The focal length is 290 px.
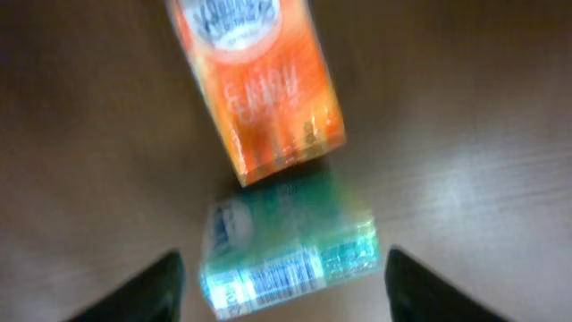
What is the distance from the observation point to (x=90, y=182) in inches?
5.74

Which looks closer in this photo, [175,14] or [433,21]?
[175,14]

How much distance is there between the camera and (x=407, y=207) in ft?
0.60

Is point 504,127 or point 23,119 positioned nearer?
point 23,119

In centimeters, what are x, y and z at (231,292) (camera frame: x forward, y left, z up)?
(11.5, 2.2, -5.2)

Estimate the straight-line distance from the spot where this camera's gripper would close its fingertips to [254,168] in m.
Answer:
0.05

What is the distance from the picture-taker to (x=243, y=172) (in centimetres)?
12.8

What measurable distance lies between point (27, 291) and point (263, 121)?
16.6 cm

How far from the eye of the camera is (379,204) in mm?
178

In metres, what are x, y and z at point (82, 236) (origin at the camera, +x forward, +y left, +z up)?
(0.154, 0.110, -0.040)

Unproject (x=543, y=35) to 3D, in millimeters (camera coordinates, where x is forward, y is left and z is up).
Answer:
(159, -142, 70)

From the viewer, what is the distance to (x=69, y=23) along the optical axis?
12.3 cm

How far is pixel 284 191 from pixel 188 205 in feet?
0.18

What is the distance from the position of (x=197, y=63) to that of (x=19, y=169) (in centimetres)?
10.7

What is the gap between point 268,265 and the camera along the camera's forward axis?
11.3cm

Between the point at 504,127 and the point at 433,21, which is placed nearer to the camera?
the point at 433,21

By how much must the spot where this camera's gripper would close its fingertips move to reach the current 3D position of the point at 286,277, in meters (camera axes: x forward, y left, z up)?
(0.021, -0.001, -0.013)

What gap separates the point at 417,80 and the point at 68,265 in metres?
0.22

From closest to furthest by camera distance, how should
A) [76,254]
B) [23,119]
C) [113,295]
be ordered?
[113,295] < [23,119] < [76,254]

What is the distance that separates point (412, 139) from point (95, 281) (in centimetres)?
20.0

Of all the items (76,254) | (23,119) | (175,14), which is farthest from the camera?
(76,254)

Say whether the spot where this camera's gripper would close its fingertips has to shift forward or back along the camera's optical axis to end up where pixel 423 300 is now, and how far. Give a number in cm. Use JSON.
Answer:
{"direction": "back", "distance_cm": 2.5}

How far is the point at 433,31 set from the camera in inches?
5.85

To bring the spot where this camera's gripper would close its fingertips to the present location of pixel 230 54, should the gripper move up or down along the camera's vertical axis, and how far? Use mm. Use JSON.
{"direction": "up", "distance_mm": 74}

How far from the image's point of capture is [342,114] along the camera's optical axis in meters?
0.15

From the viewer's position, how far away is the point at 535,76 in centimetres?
16.7

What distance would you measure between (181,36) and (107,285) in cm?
14.8
